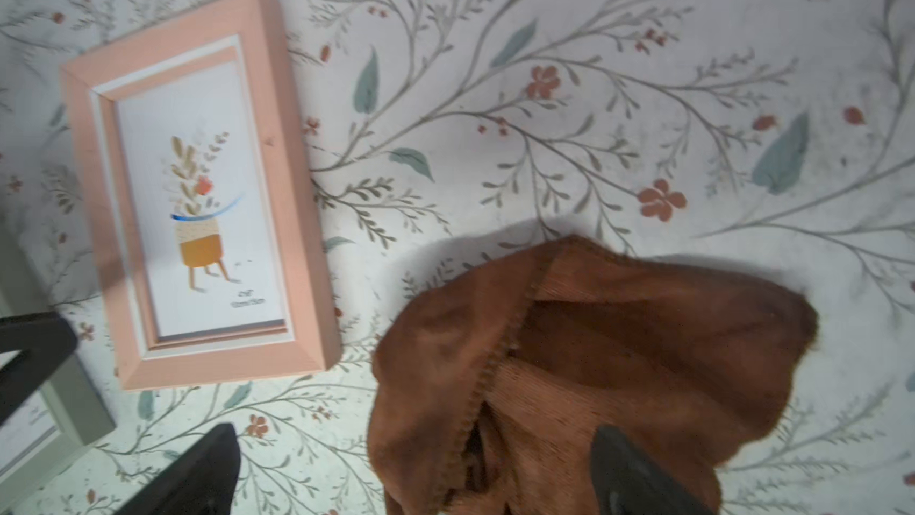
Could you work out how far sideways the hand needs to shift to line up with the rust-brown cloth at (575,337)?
right by 7.3 centimetres
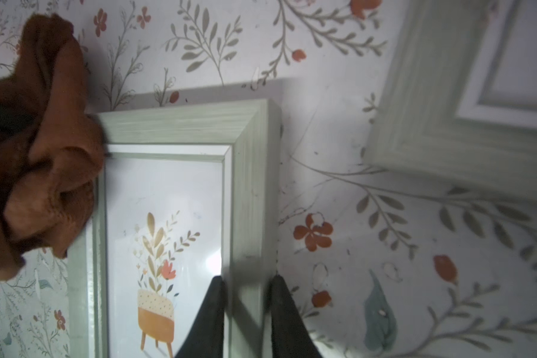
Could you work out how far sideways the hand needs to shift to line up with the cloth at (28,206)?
left by 11.5 centimetres
